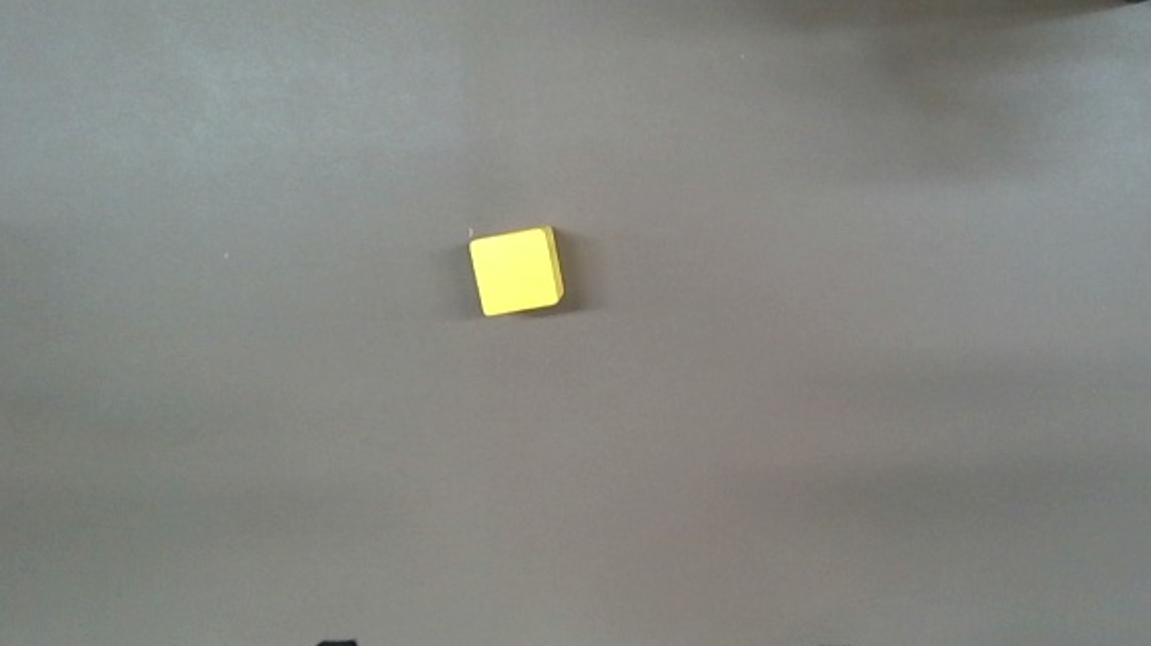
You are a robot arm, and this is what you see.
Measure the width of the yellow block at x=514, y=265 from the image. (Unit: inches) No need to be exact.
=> ~2 in.
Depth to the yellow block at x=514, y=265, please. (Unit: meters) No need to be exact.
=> ~0.49 m.
